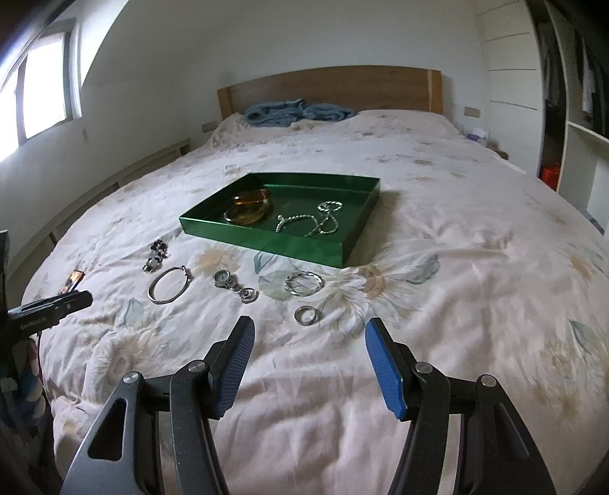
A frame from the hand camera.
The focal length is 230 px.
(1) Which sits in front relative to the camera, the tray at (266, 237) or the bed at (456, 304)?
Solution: The bed.
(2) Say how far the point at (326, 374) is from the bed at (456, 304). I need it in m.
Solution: My estimate is 0.138 metres.
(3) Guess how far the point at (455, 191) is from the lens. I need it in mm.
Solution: Roughly 389 millimetres.
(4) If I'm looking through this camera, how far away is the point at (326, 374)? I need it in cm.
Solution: About 16.5 centimetres.
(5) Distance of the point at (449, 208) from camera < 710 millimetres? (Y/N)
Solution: Y.
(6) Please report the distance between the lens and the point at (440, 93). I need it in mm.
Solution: It's 1275 millimetres away.
